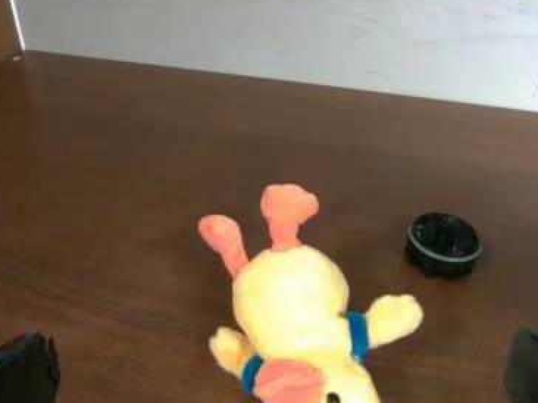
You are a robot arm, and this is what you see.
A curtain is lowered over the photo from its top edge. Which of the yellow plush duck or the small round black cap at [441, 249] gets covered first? the small round black cap
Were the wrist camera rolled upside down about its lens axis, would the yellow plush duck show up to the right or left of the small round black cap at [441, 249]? right
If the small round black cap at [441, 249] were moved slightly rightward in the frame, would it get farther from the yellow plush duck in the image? yes
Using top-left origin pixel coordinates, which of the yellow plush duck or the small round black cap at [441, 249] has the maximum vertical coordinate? the yellow plush duck
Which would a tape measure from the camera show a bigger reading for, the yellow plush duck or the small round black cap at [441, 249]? the small round black cap
